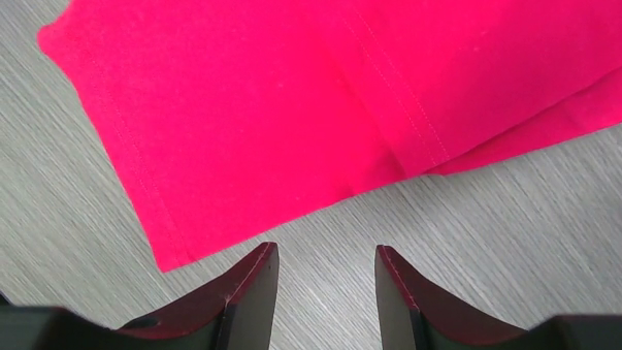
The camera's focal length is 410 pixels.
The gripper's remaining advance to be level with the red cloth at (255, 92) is 0.112 meters.
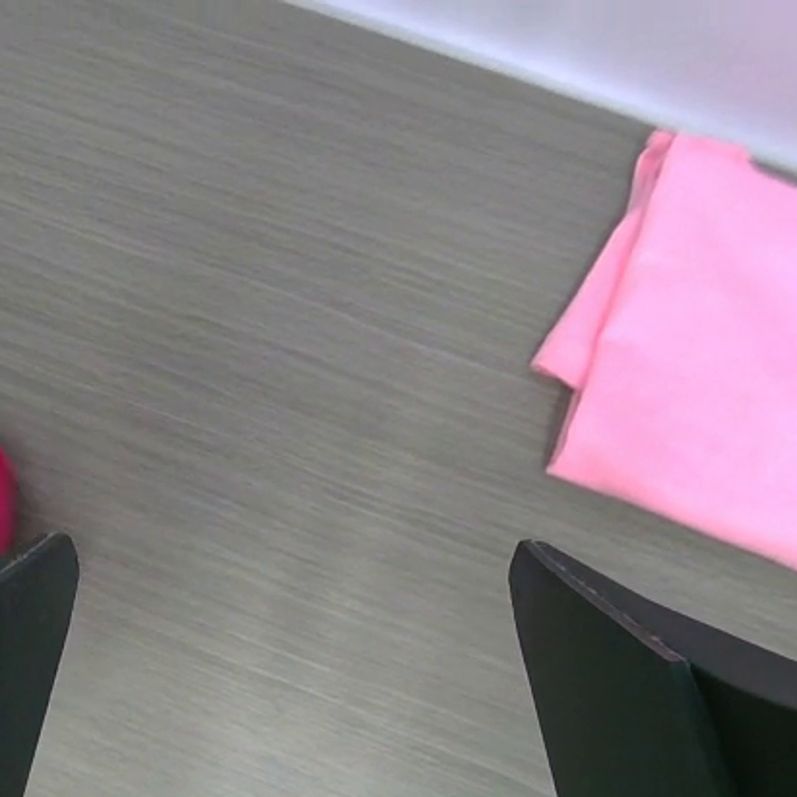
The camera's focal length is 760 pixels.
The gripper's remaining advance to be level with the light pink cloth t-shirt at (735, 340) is 0.249 meters.
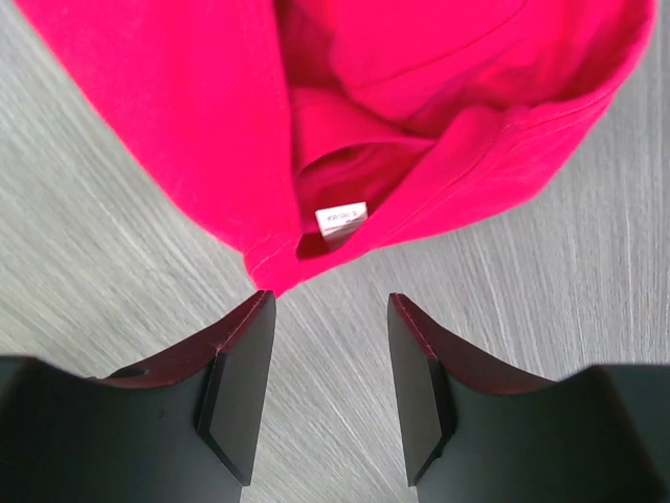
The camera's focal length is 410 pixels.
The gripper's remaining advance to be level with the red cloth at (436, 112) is 0.080 meters.
